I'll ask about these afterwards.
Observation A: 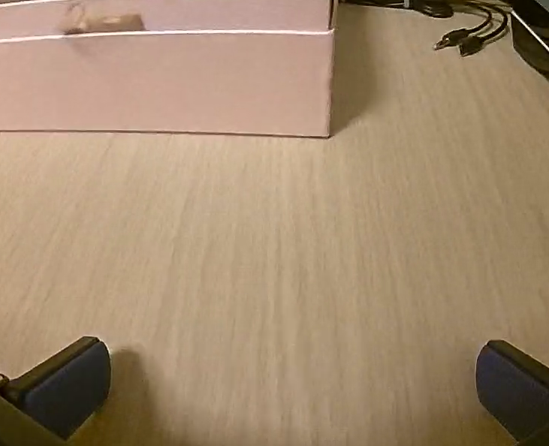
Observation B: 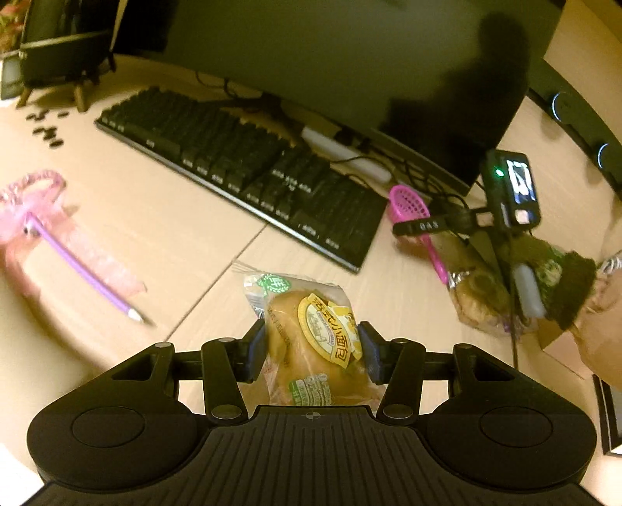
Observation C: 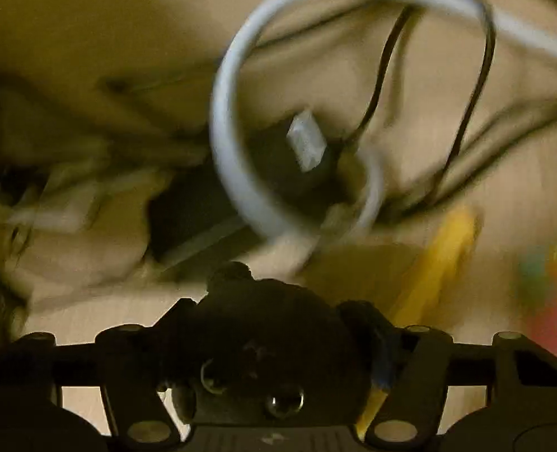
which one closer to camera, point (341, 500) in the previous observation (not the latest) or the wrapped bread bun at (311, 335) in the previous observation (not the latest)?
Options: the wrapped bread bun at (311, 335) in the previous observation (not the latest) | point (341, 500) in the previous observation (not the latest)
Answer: point (341, 500) in the previous observation (not the latest)
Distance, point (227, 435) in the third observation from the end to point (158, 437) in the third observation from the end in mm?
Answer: 18 mm
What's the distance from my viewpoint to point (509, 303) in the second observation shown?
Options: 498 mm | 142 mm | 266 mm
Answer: 266 mm
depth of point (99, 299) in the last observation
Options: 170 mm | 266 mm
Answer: 266 mm
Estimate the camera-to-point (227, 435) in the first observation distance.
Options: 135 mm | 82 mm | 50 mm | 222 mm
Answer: 135 mm
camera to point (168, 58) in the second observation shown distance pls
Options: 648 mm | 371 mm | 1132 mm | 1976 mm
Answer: 371 mm
